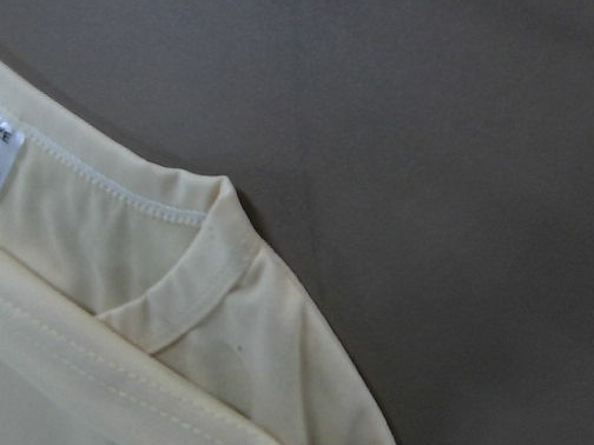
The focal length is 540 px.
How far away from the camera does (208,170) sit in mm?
167

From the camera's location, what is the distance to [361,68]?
155mm

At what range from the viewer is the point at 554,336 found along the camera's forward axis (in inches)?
5.81

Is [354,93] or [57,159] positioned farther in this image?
[57,159]

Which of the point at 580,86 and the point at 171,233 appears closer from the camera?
the point at 580,86

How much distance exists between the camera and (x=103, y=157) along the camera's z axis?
0.17 meters

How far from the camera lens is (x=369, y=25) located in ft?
0.51

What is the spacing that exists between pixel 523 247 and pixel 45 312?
14.8cm

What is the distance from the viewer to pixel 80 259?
17.7 cm

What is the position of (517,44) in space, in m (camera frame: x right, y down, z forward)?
(0.058, -0.047, 0.146)

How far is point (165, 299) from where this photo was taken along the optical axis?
17.0 centimetres

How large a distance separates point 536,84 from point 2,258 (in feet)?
0.57

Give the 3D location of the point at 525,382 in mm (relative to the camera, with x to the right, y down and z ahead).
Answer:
(62, 43, 150)

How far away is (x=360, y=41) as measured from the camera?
15.5 cm

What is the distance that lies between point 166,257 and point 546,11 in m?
0.13

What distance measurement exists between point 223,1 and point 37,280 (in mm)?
109

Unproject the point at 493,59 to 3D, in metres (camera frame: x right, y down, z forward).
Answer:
(0.052, -0.043, 0.148)

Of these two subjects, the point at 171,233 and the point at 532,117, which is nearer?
the point at 532,117

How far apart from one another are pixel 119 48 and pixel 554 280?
5.72 inches

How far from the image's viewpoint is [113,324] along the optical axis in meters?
0.17

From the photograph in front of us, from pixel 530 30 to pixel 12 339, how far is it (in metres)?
0.18
